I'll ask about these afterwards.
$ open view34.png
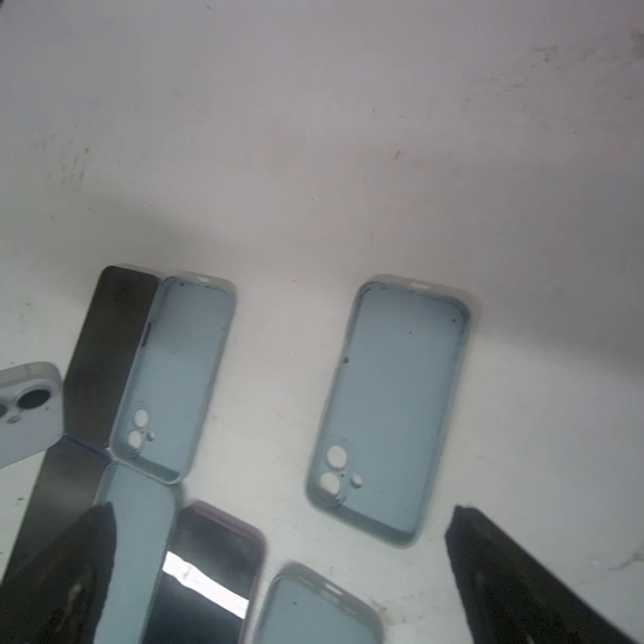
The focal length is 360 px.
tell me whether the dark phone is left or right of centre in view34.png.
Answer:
left
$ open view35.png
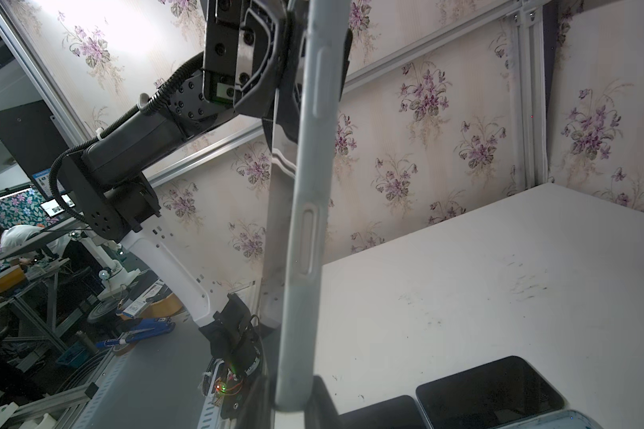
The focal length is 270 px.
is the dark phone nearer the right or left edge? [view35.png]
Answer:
right
